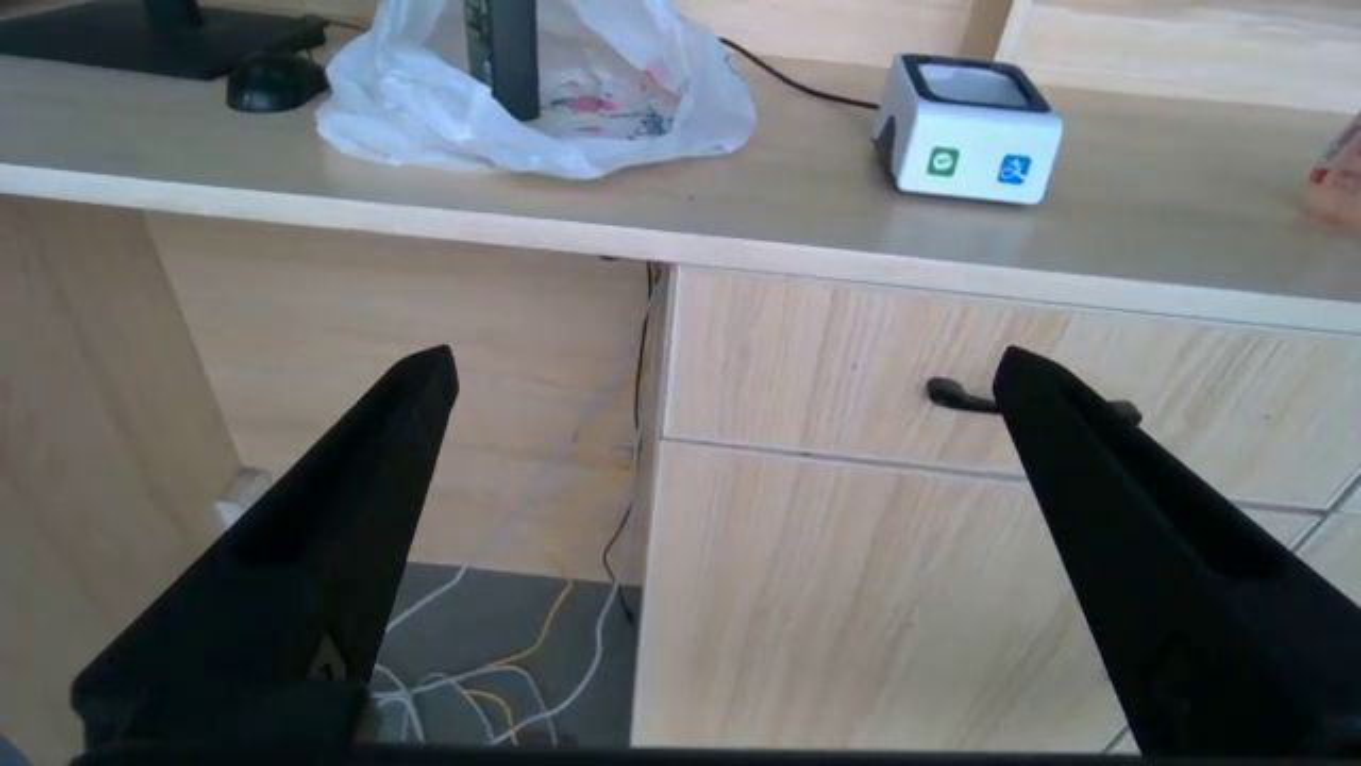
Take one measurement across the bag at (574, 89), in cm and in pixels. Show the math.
Real span ≈ 29.3 cm
Edges: (332, 89), (747, 89)
Apparent span = 747 − 332 = 415 px
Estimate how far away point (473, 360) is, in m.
1.02
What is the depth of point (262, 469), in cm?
123.1
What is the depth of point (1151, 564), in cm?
8.5
